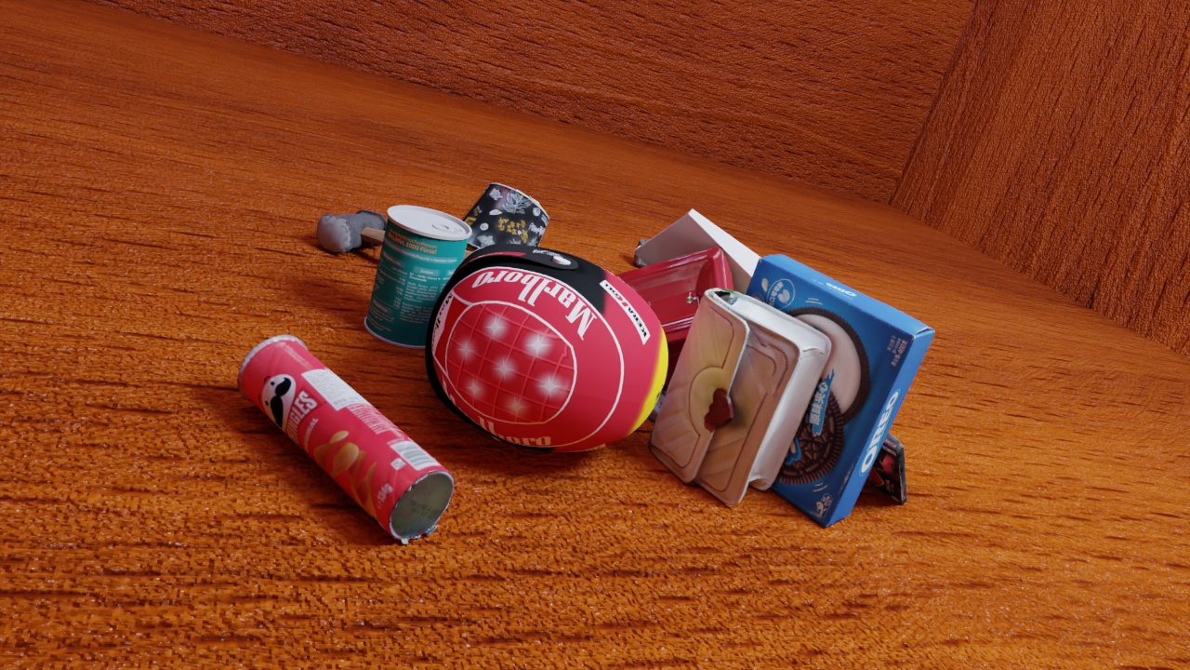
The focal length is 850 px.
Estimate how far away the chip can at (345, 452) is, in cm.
73.9
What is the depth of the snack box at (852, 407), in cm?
93.6
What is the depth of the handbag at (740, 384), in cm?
90.9
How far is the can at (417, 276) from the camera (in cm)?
102.5
